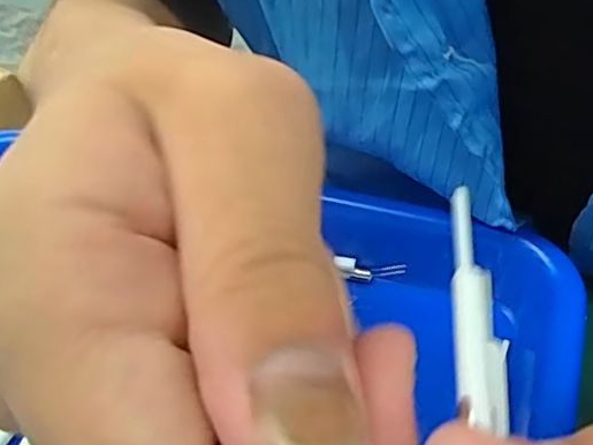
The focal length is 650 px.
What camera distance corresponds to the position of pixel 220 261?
0.090 meters

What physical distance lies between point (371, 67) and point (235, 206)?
129mm

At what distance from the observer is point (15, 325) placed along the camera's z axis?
87mm

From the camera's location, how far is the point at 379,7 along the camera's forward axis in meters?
0.173

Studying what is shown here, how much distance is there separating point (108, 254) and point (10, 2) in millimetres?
1972

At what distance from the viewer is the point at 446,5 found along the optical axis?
17.6 cm

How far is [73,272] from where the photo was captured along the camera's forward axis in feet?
0.297

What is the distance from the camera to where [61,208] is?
0.095 m

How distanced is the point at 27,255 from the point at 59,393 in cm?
1.9

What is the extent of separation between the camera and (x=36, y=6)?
6.130ft

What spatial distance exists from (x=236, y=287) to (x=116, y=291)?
16 millimetres

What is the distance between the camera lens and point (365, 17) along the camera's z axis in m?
0.202

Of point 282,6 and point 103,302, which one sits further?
point 282,6

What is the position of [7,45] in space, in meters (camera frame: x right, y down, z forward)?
(-0.645, -0.399, 1.695)

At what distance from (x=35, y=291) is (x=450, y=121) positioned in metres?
0.135

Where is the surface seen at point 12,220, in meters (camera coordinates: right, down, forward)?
(-0.036, 0.000, 0.094)

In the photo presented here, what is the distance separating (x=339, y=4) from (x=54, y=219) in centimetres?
13.5

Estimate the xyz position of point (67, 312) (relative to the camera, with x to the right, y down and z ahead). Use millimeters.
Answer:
(-28, 12, 88)

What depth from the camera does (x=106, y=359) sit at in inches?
3.35
